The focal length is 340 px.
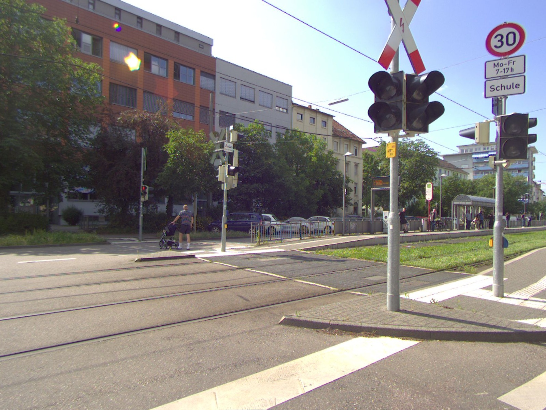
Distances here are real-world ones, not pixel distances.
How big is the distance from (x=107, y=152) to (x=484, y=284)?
80.7 feet

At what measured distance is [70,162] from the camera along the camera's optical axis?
20464mm

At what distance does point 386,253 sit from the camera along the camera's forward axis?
474cm

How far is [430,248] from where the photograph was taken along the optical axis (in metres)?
13.7

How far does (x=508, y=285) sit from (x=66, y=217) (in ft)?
109

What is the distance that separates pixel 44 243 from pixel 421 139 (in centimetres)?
4959

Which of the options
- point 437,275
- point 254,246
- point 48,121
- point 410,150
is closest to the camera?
point 437,275

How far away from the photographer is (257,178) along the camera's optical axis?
29.9 meters

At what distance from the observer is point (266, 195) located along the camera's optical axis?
33.8 m

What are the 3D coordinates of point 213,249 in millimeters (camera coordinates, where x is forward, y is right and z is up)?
(12198, -2171, -1549)

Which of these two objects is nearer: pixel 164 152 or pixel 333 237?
pixel 333 237

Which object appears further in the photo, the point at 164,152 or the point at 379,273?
the point at 164,152

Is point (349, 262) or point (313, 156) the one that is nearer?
point (349, 262)

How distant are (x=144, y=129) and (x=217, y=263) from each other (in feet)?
58.0

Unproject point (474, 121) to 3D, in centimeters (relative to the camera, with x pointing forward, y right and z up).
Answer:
(648, 378, 151)

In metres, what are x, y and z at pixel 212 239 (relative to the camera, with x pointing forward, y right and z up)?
(18.18, -3.32, -1.79)

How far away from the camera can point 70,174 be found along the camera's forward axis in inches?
843

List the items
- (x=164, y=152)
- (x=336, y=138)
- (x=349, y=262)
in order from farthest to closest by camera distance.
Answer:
(x=336, y=138) > (x=164, y=152) > (x=349, y=262)

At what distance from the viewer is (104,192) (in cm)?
2196

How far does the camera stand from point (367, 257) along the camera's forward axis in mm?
10971

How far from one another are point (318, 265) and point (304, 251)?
3030 millimetres

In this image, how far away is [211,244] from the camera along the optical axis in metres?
14.5

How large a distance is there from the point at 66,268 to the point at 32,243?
8172 mm
